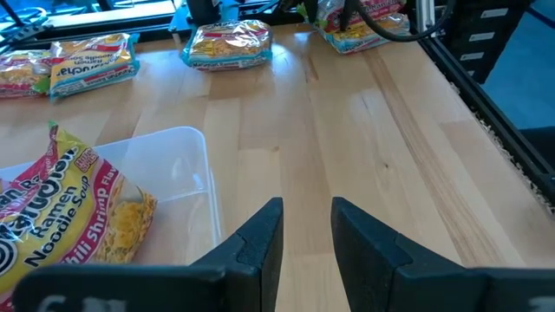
From where the picture was taken, the surface at <406, 14> is about four hundred eighty millimetres away.
The surface at <274, 222> lies at roughly eighty-one millimetres from the camera.
From the lens, the surface at <364, 166> is about two hundred ninety-six millimetres away.
In this image, the depth of the surface at <264, 80> is roughly four hundred fifteen millimetres.
In the real scene, the surface at <274, 222> and the surface at <264, 80> are separated by three hundred sixty millimetres, point to point.
The 3D distance between the surface at <144, 212> and the surface at <364, 166> comes to two hundred twenty millimetres.
